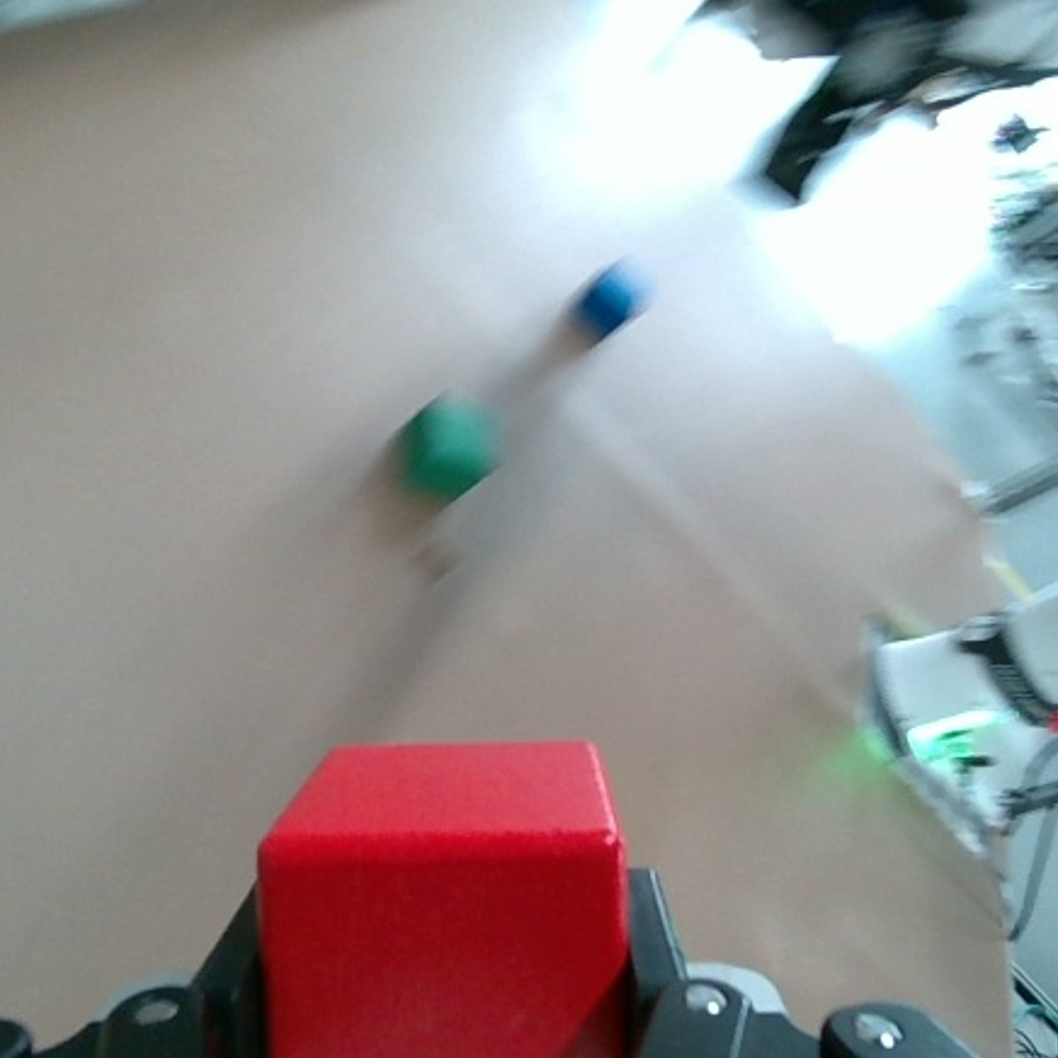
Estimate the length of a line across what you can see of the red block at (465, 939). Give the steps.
Real span ≈ 4.8 cm
Opposite edges: (263, 939), (627, 939)
Span in pixels = 627 - 263 = 364 px
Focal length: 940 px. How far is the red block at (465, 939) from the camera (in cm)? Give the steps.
Depth = focal length × real span / span in pixels = 940 × 4.8 / 364 = 12.4 cm
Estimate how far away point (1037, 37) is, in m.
0.50
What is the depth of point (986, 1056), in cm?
87.3
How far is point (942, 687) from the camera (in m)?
1.04
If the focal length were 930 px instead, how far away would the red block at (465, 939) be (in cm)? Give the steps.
Depth = focal length × real span / span in pixels = 930 × 4.8 / 364 = 12.3 cm
